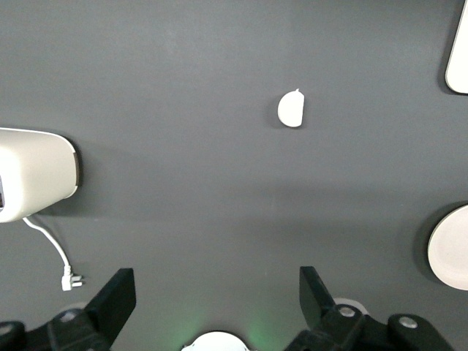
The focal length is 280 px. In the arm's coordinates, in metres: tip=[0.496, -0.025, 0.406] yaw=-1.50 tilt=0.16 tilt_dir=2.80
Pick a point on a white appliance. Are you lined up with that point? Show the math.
White appliance: at (33, 172)
Where the gripper would land: (243, 162)
Error right in the image: about -0.330 m
Error up in the image: about 0.011 m (measured parallel to the ground, though from here the point appears below the landing spot)
Image right, in the arm's axes = (cos(yaw), sin(yaw)) = (cos(-1.50), sin(-1.50)) = (0.071, -0.997)
Image up, in the arm's axes = (-sin(yaw), cos(yaw)) = (0.997, 0.071)
Move = error right * image right + error up * image up = -0.330 * (0.071, -0.997) + 0.011 * (0.997, 0.071) = (-0.012, 0.330) m
Target = tip + move = (0.496, -0.025) + (-0.012, 0.330) = (0.484, 0.305) m
Length of the move = sqrt((-0.012)^2 + 0.330^2) = 0.330 m
Lined up (within 0.02 m)? 0.330 >= 0.02, so no
